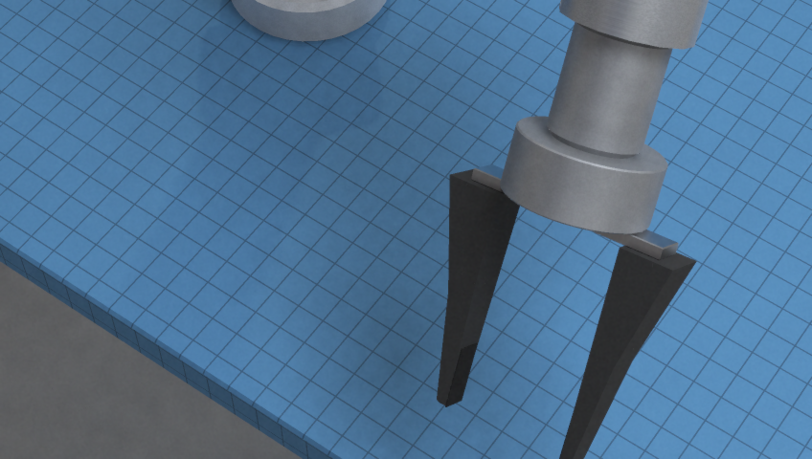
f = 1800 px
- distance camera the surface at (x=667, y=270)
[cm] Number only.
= 77.0
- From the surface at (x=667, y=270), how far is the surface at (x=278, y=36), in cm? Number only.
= 40.6
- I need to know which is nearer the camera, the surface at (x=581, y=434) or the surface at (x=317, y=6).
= surface at (x=581, y=434)
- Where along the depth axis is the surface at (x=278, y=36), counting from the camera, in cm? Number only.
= 110.3
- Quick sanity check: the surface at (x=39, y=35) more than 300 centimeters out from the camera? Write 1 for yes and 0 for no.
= 0
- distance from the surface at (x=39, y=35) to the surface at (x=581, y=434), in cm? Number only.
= 47.8
